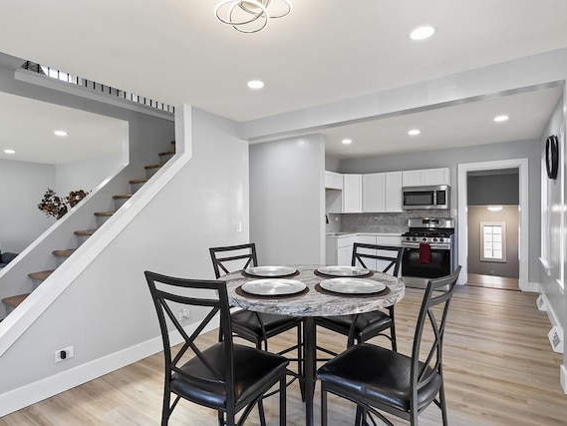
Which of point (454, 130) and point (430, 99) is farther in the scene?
point (454, 130)

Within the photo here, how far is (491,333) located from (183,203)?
3439 mm

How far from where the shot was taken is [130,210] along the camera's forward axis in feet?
9.40

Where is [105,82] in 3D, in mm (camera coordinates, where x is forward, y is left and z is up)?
(2686, 1468, 1073)

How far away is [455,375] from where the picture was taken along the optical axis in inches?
101

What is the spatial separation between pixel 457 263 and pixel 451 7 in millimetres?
4860

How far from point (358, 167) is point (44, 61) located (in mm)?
5423

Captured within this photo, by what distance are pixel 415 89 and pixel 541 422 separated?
249 cm

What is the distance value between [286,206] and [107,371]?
277 centimetres

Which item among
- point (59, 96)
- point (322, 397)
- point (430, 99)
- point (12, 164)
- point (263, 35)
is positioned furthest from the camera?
point (12, 164)

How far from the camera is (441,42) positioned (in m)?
2.15

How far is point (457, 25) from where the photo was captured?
6.42 feet

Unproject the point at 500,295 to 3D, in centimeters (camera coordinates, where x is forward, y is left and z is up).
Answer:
(497, -324, -123)

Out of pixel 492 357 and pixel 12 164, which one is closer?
pixel 492 357

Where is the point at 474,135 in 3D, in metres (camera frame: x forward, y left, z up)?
(4.77, -2.73, 1.11)

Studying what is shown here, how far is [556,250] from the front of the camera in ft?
10.7

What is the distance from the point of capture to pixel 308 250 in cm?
439

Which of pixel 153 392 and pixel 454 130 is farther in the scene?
pixel 454 130

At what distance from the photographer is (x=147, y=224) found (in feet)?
9.86

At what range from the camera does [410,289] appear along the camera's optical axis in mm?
5498

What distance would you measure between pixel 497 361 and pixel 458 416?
1.05 m

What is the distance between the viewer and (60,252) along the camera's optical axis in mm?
3355

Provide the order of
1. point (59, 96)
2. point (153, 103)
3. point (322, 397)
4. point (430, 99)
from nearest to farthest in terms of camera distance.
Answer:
point (322, 397) < point (430, 99) < point (59, 96) < point (153, 103)
